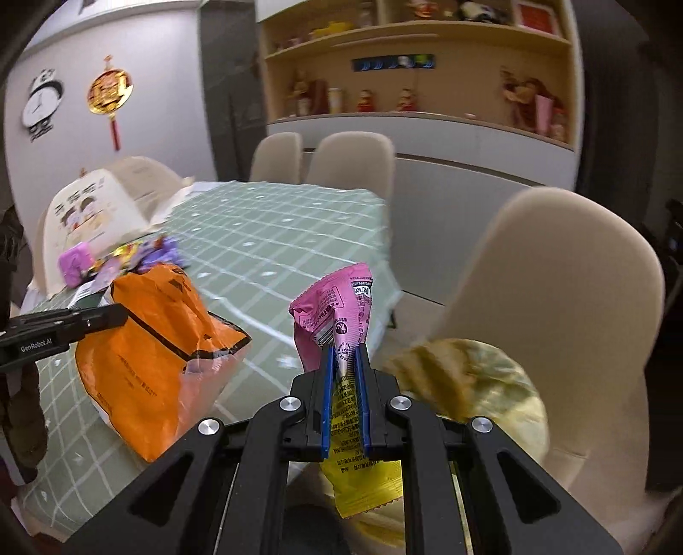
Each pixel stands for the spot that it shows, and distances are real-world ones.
[request] distance between pixel (528, 106) and pixel (232, 122)?
[reply] About 191.0 cm apart.
[request] For this image, is pixel (528, 106) less than 30 cm away from the camera?
[reply] No.
[request] Compared to pixel (250, 248), how much farther from the lens is pixel (232, 122)?
[reply] My estimate is 117.4 cm.
